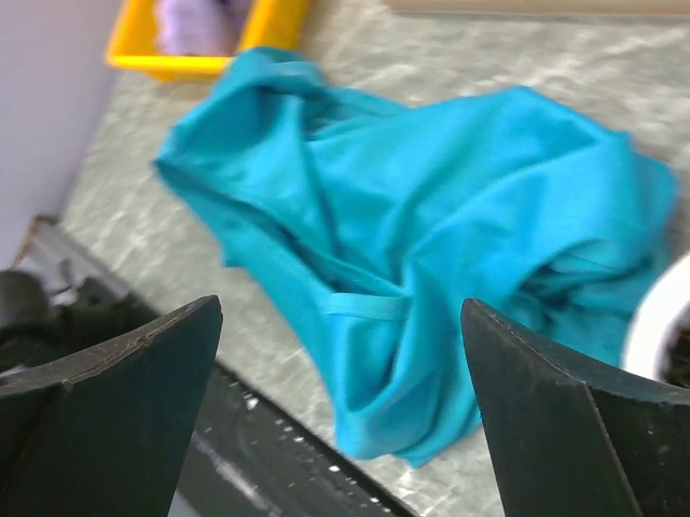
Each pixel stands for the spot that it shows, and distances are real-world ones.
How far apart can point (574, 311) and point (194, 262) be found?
0.361m

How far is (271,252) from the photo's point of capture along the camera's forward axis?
31.7 cm

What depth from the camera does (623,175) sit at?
0.666ft

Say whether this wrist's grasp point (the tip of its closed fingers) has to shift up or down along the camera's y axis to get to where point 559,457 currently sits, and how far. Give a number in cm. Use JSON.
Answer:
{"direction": "down", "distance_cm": 1.9}

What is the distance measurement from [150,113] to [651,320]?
1.904 feet

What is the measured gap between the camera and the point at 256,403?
373mm

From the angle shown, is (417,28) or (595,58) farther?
(417,28)

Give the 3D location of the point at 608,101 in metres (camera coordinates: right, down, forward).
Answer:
(0.169, -0.102, 0.278)

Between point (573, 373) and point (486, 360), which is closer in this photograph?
point (573, 373)

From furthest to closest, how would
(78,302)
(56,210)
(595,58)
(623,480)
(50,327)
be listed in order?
(56,210) > (78,302) > (50,327) > (595,58) > (623,480)

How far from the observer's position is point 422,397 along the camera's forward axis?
0.866 feet

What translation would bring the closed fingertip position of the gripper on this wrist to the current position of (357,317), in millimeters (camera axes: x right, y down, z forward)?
(8, 18, 105)

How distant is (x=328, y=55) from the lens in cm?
41.1

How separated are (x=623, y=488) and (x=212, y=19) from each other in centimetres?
43.6

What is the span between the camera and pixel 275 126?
33.7 cm

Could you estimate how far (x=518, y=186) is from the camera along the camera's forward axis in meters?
0.228

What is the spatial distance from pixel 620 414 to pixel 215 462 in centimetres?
39.4

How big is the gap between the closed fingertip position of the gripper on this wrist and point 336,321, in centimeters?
11.2

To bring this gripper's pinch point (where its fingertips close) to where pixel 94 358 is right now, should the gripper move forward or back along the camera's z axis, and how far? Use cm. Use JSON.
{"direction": "back", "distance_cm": 5.9}

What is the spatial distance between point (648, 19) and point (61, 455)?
36.9 cm

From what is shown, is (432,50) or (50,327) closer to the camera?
(432,50)

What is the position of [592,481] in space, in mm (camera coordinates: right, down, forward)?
(39, 37, 69)

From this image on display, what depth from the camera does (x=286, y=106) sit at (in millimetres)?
336

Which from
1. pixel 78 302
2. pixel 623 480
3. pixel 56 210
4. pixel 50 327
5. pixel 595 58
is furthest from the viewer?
pixel 56 210

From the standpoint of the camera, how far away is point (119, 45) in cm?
50.1

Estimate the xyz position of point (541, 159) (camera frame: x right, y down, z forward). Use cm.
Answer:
(11.1, -5.7, 24.8)

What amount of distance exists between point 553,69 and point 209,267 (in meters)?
0.353
